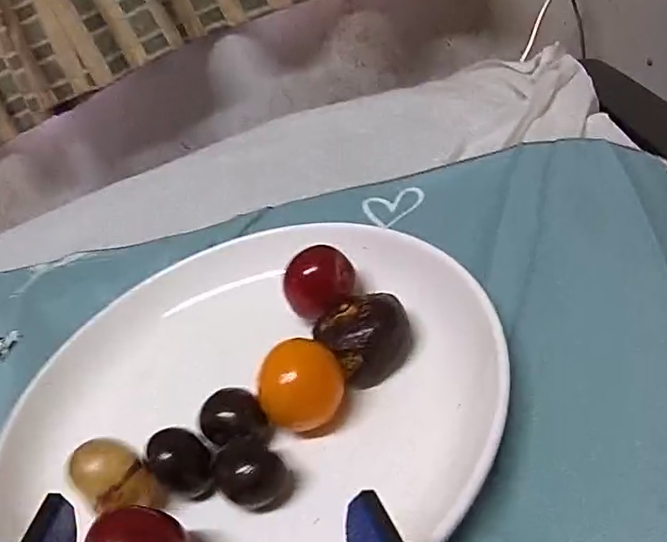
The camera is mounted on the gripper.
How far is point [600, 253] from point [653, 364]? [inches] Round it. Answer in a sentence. The vector from point [600, 253] to point [653, 364] has a length of 3 in.
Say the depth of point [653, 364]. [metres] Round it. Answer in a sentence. The z-distance from the camera to point [653, 364] is 0.18 m.
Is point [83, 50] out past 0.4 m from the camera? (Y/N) Y
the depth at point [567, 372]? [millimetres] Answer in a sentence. From the lens, point [567, 372] is about 205 mm away.
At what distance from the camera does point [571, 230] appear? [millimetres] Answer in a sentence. Point [571, 230] sits 265 mm from the camera.
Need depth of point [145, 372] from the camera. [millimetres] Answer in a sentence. The distance from the camera to point [145, 372] is 302 mm.
